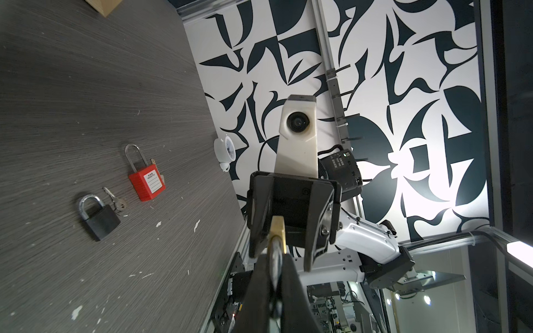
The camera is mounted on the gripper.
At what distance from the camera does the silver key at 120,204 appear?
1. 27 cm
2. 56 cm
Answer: 1. 27 cm
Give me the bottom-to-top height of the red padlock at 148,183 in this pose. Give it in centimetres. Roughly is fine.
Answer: 2 cm
